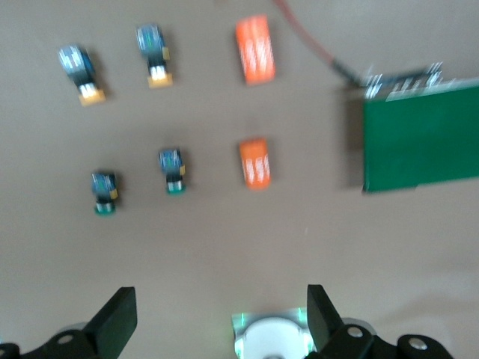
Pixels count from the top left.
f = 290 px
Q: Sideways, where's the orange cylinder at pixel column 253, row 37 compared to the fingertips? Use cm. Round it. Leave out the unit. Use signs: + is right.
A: 3
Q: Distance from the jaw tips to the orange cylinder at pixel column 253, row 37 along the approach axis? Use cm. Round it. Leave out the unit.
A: 27
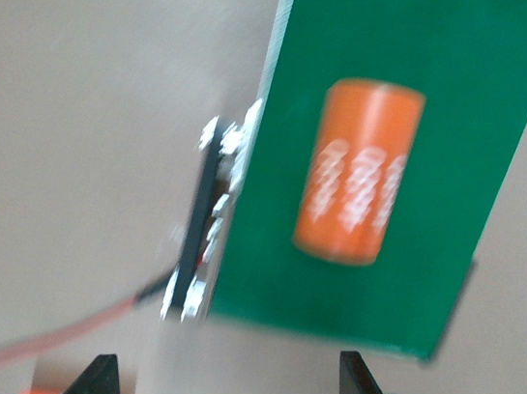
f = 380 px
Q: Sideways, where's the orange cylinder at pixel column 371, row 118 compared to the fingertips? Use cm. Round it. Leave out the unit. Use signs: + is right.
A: 7
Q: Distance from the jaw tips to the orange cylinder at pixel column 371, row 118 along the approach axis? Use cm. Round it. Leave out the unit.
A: 3
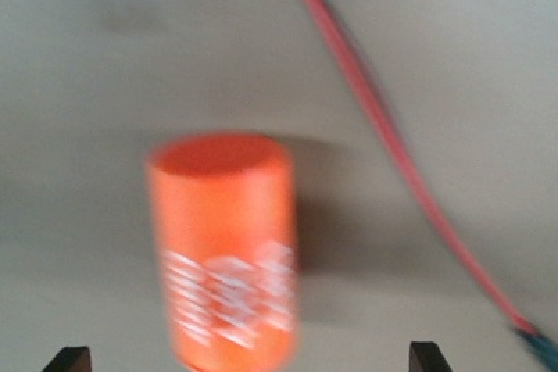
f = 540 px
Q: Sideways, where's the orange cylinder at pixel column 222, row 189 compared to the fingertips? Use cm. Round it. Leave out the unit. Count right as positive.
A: -1
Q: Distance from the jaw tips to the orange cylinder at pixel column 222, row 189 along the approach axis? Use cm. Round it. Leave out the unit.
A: 1
